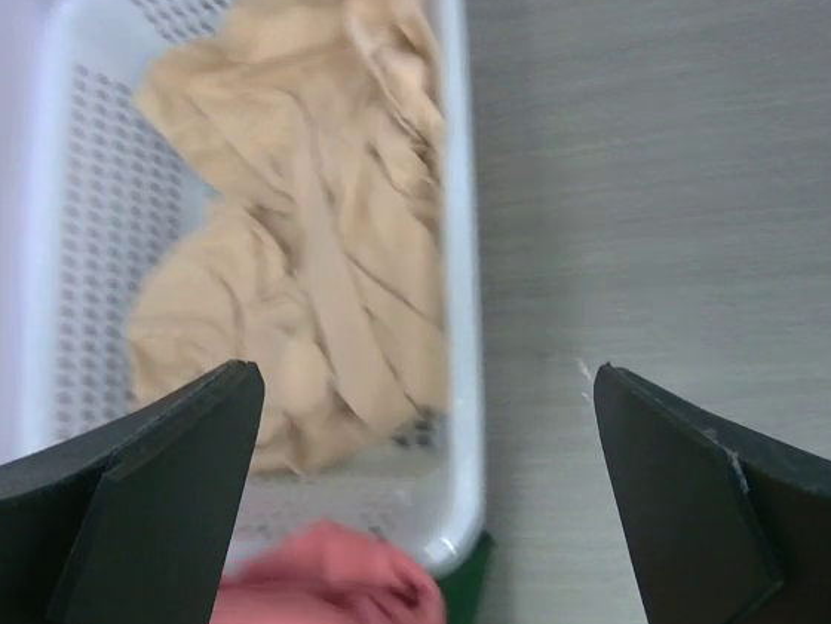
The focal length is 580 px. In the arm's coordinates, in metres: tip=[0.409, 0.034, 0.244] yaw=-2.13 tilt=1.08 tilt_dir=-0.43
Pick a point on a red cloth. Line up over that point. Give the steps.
Red cloth: at (336, 592)
Going straight down, the gripper lands at: (515, 397)
Gap right in the picture ≈ -0.069 m
Gap up in the picture ≈ -0.087 m
Picture right, in the arm's axes = (cos(yaw), sin(yaw)) = (cos(-2.13), sin(-2.13)) = (-0.531, -0.848)
Picture up, in the arm's axes = (-sin(yaw), cos(yaw)) = (0.848, -0.531)
Move = gap right * picture right + gap up * picture up = -0.069 * (-0.531, -0.848) + (-0.087) * (0.848, -0.531) = (-0.037, 0.105) m
Target = tip + move = (0.409, 0.034) + (-0.037, 0.105) = (0.372, 0.139) m
Distance to move = sqrt((-0.037)^2 + 0.105^2) = 0.111 m
Lined up before the move (within 0.02 m)? 0.111 >= 0.02, so no
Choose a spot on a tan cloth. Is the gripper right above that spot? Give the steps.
Tan cloth: at (301, 112)
Going straight down, the gripper lands at: (515, 397)
Gap right in the picture ≈ -0.137 m
Gap up in the picture ≈ 0.192 m
Picture right, in the arm's axes = (cos(yaw), sin(yaw)) = (cos(-2.13), sin(-2.13)) = (-0.531, -0.848)
Picture up, in the arm's axes = (-sin(yaw), cos(yaw)) = (0.848, -0.531)
Move = gap right * picture right + gap up * picture up = -0.137 * (-0.531, -0.848) + 0.192 * (0.848, -0.531) = (0.236, 0.014) m
Target = tip + move = (0.409, 0.034) + (0.236, 0.014) = (0.645, 0.048) m
Distance to move = sqrt(0.236^2 + 0.014^2) = 0.236 m
Lined up (within 0.02 m)? 0.236 >= 0.02, so no
